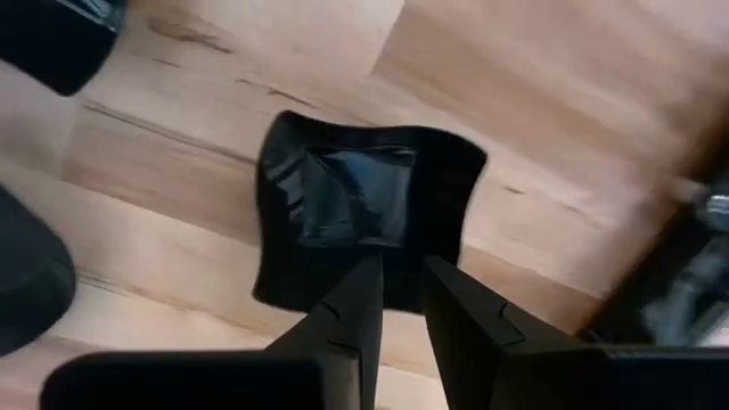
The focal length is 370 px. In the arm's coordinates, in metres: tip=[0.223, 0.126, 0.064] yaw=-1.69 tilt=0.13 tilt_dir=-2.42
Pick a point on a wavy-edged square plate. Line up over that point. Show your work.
Wavy-edged square plate: at (363, 205)
Spot straight below the gripper: (379, 178)
Offset right in the image ≈ -0.009 m
Offset up in the image ≈ -0.013 m
Image right, in the arm's axes = (cos(yaw), sin(yaw)) = (cos(-1.69), sin(-1.69)) = (-0.119, -0.993)
Image up, in the arm's axes = (-sin(yaw), cos(yaw)) = (0.993, -0.119)
Move = offset right * image right + offset up * image up = -0.009 * (-0.119, -0.993) + (-0.013) * (0.993, -0.119) = (-0.012, 0.010) m
New position = tip + move = (0.223, 0.126) + (-0.012, 0.010) = (0.211, 0.136) m
Distance to move = sqrt((-0.012)^2 + 0.010^2) = 0.016 m
Already lined up (within 0.02 m)? 0.016 < 0.02, so yes
